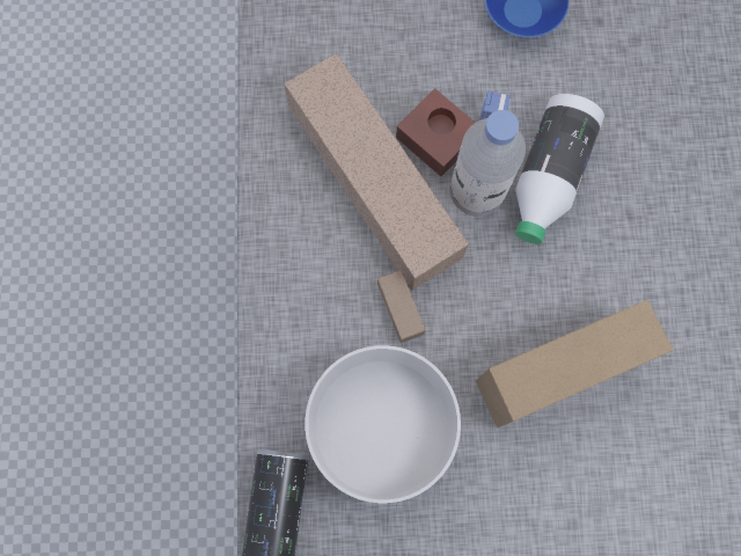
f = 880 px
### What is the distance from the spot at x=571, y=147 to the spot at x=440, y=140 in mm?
141

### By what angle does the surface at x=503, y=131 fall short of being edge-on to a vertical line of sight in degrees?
90

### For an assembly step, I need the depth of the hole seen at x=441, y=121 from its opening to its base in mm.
19

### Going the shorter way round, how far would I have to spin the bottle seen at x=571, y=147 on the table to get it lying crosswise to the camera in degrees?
68

